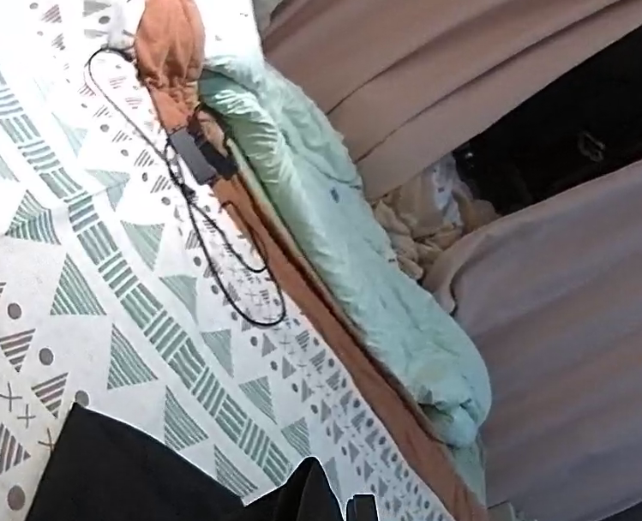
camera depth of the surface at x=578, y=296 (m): 1.57
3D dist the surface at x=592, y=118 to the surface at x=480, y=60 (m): 0.67
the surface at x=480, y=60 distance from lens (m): 1.33
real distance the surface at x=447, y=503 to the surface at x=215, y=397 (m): 0.71
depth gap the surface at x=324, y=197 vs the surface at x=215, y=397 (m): 0.69
